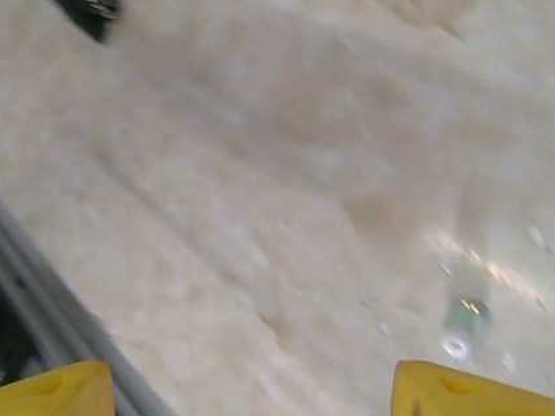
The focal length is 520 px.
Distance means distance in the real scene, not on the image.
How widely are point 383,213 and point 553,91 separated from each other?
0.095 m

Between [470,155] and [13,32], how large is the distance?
0.465 meters

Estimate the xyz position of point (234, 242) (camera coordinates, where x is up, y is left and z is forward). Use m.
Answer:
(-0.020, 0.026, 0.312)

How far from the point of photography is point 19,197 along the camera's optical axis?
43.9 centimetres

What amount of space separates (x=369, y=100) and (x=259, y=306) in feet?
0.426

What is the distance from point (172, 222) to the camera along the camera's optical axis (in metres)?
0.340

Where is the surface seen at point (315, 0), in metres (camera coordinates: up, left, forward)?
(0.128, -0.023, 0.315)

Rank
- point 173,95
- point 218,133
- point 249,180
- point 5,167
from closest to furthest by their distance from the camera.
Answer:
point 249,180 → point 218,133 → point 173,95 → point 5,167

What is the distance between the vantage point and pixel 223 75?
34.2cm

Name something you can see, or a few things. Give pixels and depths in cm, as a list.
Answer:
- tabletop (354,68): 29.1 cm

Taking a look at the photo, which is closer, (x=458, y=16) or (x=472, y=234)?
(x=472, y=234)

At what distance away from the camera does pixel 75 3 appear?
39.9cm

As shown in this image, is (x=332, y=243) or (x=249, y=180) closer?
(x=332, y=243)

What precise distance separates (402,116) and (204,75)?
0.147 m

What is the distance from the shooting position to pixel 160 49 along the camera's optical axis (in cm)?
38.0

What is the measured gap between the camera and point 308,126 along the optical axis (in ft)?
0.983

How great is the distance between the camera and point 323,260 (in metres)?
0.279

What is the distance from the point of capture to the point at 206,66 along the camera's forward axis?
0.352m
